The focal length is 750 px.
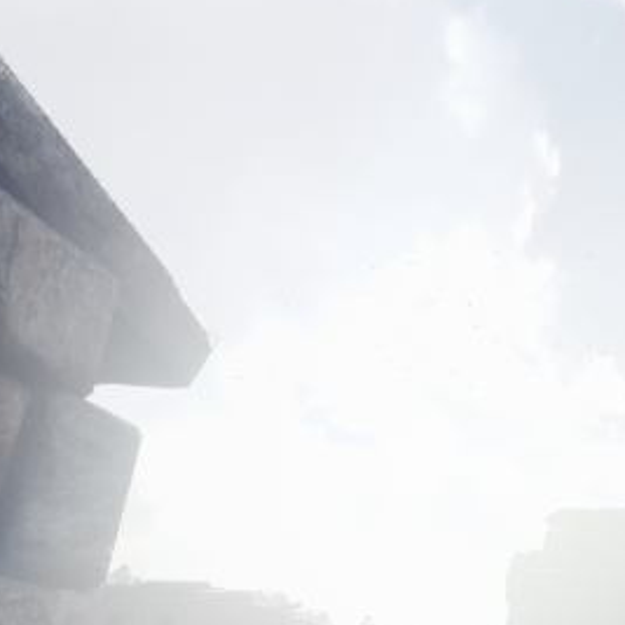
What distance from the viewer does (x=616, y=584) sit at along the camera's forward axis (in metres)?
12.4

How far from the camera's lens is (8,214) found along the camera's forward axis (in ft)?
6.66

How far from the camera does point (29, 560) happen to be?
190cm

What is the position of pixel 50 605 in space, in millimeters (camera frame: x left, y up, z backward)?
(637, -736, -1890)

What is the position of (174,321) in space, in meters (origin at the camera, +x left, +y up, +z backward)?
(0.41, -0.06, -2.47)

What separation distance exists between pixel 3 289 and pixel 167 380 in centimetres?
65

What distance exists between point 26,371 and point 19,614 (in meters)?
0.59

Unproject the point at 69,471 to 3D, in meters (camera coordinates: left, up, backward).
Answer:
(0.61, -0.43, -2.03)

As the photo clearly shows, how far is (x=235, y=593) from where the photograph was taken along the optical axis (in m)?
24.8

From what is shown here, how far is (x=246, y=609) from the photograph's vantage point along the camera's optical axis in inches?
970

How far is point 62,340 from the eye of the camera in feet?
6.84

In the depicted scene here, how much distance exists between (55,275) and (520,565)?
17.5 meters

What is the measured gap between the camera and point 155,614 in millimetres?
24337

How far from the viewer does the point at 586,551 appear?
1300 cm

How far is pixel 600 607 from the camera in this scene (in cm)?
1233
